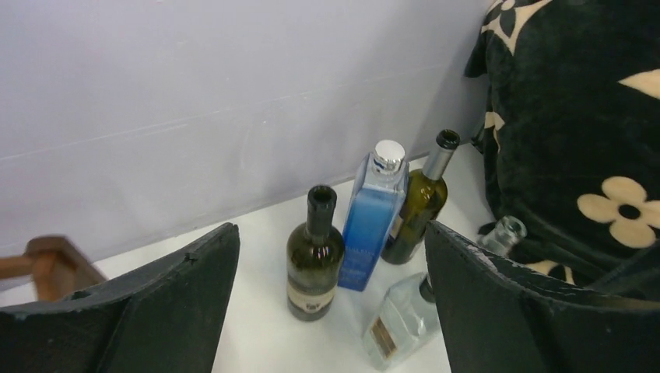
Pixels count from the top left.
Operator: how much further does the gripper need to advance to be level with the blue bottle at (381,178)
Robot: About 16.9 centimetres.
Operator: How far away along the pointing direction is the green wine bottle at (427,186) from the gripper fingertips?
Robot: About 22.3 centimetres.
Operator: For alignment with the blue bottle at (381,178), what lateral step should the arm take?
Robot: Right 5.5 centimetres.
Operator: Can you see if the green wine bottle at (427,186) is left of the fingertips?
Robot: No.
